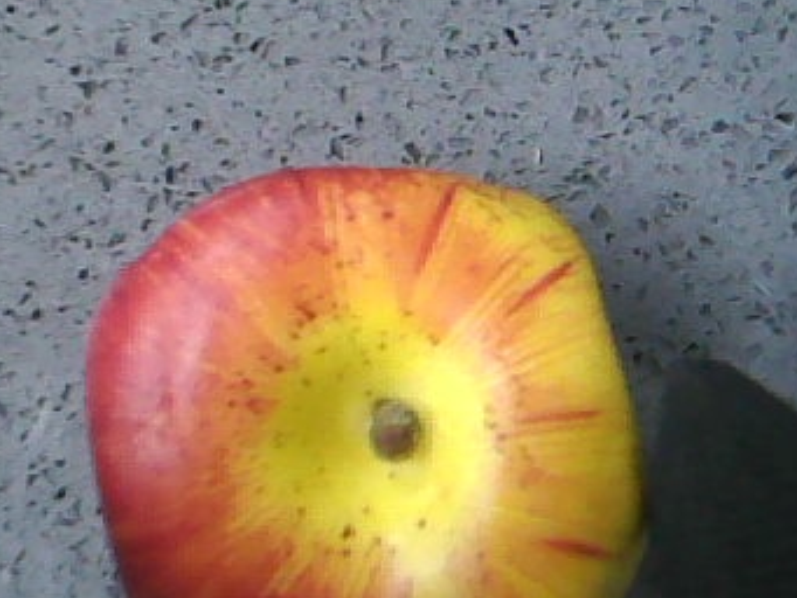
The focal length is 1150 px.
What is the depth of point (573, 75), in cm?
19.2
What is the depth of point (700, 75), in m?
0.192
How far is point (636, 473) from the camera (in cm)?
12.4
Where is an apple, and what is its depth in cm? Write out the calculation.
Position in the image: (368, 442)
Opposite edges: (95, 459), (636, 429)
Size in pixels = √((636 - 95)² + (459 - 429)²) = 542 px
Physical size ≈ 5.9 cm
Depth = focal length × physical size / size in pixels = 1150 × 5.9 / 542 = 12.5 cm
